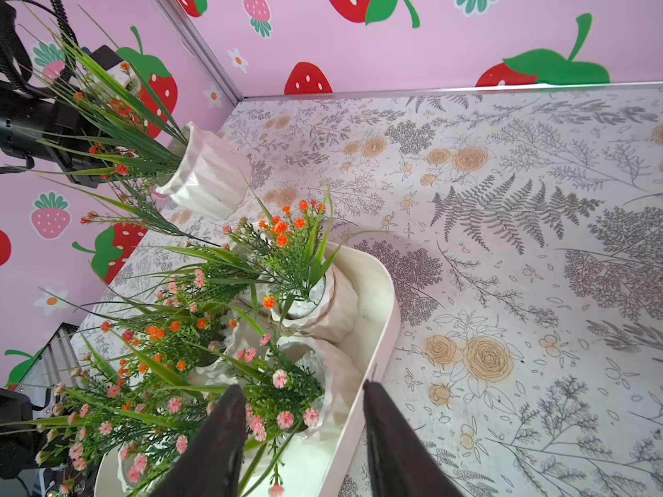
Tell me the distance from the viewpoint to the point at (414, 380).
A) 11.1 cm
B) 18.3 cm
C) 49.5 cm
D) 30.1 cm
D)
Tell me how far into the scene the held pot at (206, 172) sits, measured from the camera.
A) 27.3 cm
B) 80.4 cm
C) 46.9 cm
A)
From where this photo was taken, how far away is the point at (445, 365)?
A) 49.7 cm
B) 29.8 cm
B)
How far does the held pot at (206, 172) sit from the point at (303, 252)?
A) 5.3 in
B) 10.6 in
A)
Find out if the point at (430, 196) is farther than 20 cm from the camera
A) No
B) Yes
B)
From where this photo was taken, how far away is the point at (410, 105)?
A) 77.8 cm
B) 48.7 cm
B)
